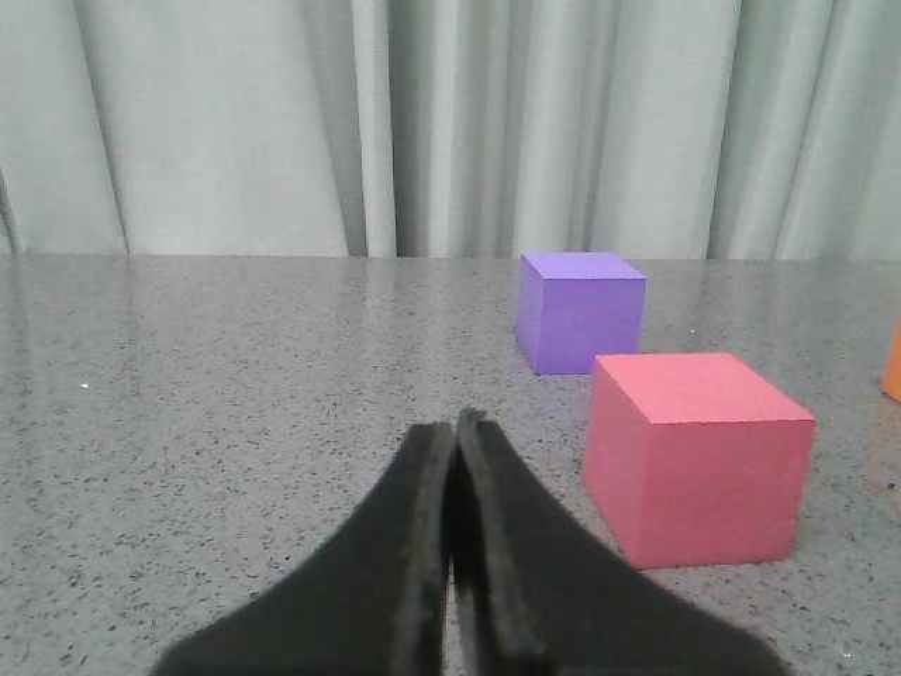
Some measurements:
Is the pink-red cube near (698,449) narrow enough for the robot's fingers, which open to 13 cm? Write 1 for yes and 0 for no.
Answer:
1
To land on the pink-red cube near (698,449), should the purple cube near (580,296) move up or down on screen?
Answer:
down
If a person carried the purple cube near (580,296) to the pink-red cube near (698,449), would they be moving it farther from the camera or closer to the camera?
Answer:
closer
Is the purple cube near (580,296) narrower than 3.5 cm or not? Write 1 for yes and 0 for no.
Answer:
0
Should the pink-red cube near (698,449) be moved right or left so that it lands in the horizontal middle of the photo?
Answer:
left
